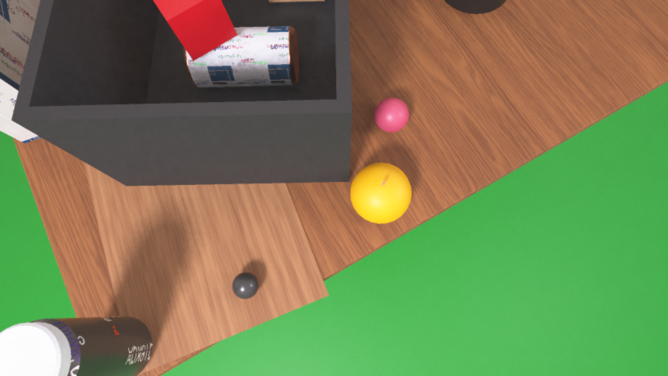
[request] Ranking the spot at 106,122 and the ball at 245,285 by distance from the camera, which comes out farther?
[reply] That's the ball at 245,285.
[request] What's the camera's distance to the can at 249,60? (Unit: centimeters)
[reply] Roughly 44.4 cm from the viewpoint.
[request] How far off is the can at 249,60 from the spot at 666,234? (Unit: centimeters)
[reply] Somewhere around 139.1 cm.
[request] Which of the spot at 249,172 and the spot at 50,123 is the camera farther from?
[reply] The spot at 249,172, it's more distant.
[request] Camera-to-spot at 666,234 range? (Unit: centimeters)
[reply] Roughly 123.3 cm.
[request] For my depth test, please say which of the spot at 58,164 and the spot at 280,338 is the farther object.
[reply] The spot at 280,338 is further.
